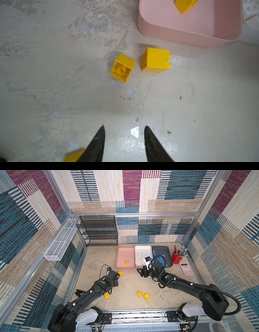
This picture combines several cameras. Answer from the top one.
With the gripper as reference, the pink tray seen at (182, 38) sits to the right.
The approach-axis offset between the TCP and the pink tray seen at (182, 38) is 12.0 cm.
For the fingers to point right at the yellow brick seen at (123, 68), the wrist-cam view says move up.
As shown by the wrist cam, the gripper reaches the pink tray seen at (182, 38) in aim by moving up.
